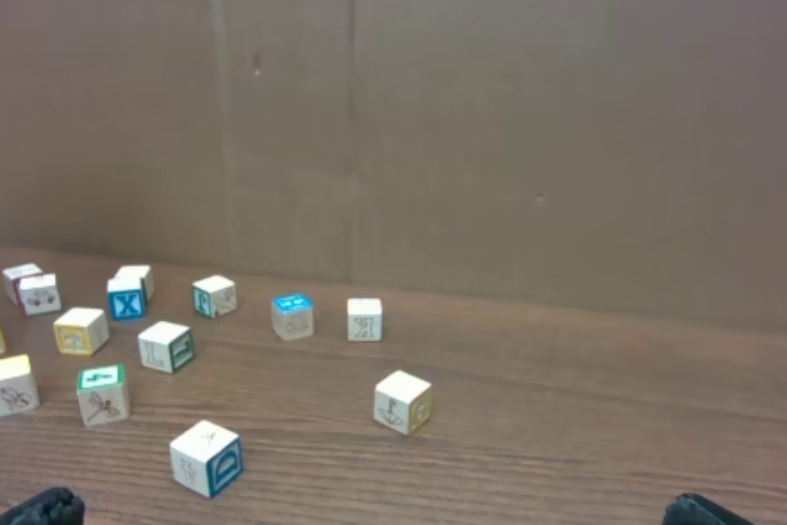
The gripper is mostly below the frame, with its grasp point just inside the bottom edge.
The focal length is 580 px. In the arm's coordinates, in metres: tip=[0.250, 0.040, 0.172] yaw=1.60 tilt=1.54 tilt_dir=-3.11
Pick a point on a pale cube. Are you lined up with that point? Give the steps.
Pale cube: at (102, 386)
Going straight down, the gripper lands: below the picture
Error right in the picture: about -0.194 m
Error up in the picture: about 0.266 m
Picture right, in the arm's axes = (cos(yaw), sin(yaw)) = (cos(1.60), sin(1.60)) = (-0.029, 1.000)
Picture up, in the arm's axes = (-sin(yaw), cos(yaw)) = (-1.000, -0.029)
Move = error right * picture right + error up * picture up = -0.194 * (-0.029, 1.000) + 0.266 * (-1.000, -0.029) = (-0.260, -0.202) m
Goal = tip + move = (0.250, 0.040) + (-0.260, -0.202) = (-0.010, -0.162) m
Distance to move = sqrt((-0.260)^2 + (-0.202)^2) = 0.329 m
Lined up (within 0.02 m)? 0.329 >= 0.02, so no
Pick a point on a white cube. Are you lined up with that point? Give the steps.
White cube: at (400, 391)
Going straight down, the gripper lands: below the picture
Error right in the picture: about 0.013 m
Error up in the picture: about 0.271 m
Picture right, in the arm's axes = (cos(yaw), sin(yaw)) = (cos(1.60), sin(1.60)) = (-0.029, 1.000)
Picture up, in the arm's axes = (-sin(yaw), cos(yaw)) = (-1.000, -0.029)
Move = error right * picture right + error up * picture up = 0.013 * (-0.029, 1.000) + 0.271 * (-1.000, -0.029) = (-0.271, 0.005) m
Goal = tip + move = (0.250, 0.040) + (-0.271, 0.005) = (-0.021, 0.045) m
Distance to move = sqrt((-0.271)^2 + 0.005^2) = 0.271 m
Lined up (within 0.02 m)? 0.271 >= 0.02, so no
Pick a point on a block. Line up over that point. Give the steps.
Block: at (206, 454)
Going straight down, the gripper lands: below the picture
Error right in the picture: about -0.103 m
Error up in the picture: about 0.198 m
Picture right, in the arm's axes = (cos(yaw), sin(yaw)) = (cos(1.60), sin(1.60)) = (-0.029, 1.000)
Picture up, in the arm's axes = (-sin(yaw), cos(yaw)) = (-1.000, -0.029)
Move = error right * picture right + error up * picture up = -0.103 * (-0.029, 1.000) + 0.198 * (-1.000, -0.029) = (-0.195, -0.109) m
Goal = tip + move = (0.250, 0.040) + (-0.195, -0.109) = (0.055, -0.069) m
Distance to move = sqrt((-0.195)^2 + (-0.109)^2) = 0.223 m
Lined up already (within 0.02 m)? 0.223 >= 0.02, so no
